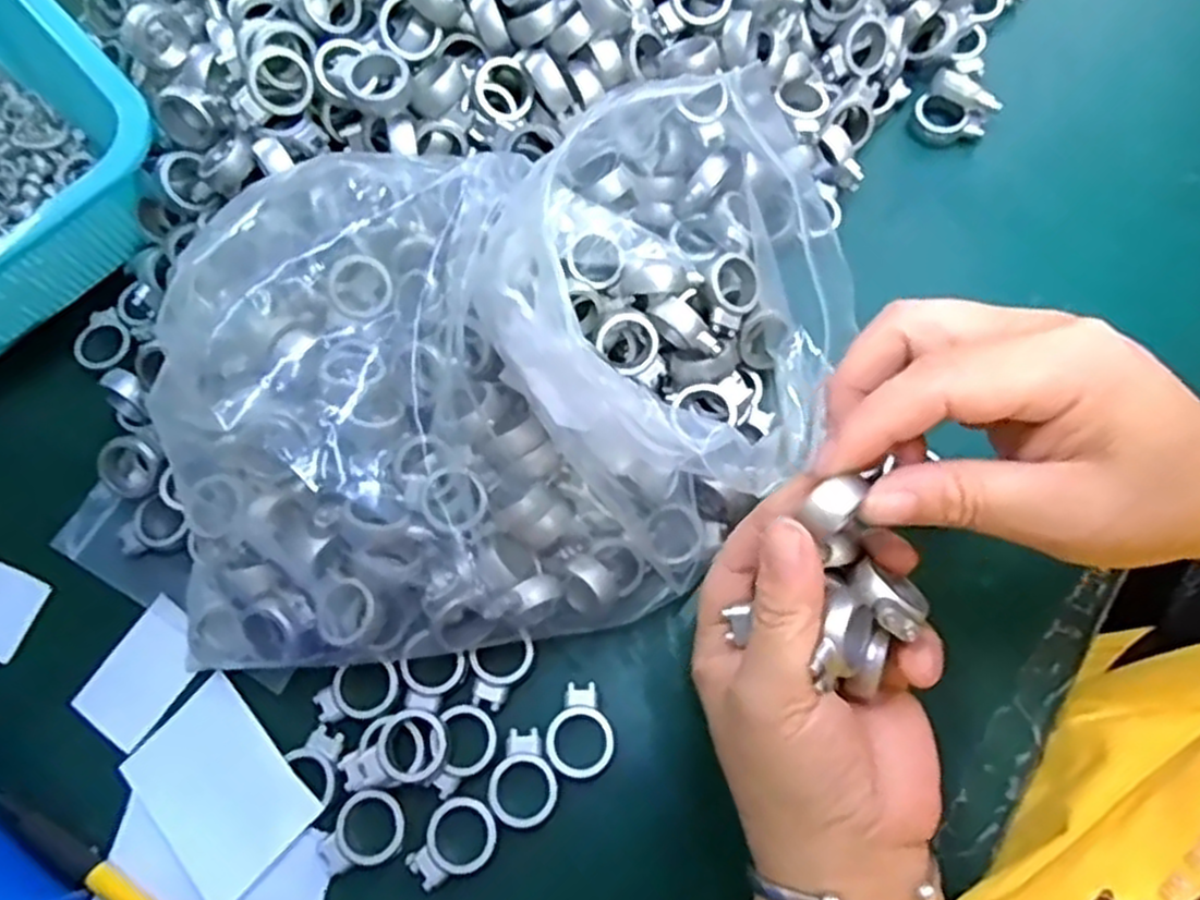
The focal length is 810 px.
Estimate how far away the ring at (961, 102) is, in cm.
38.9
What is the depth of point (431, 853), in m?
0.294
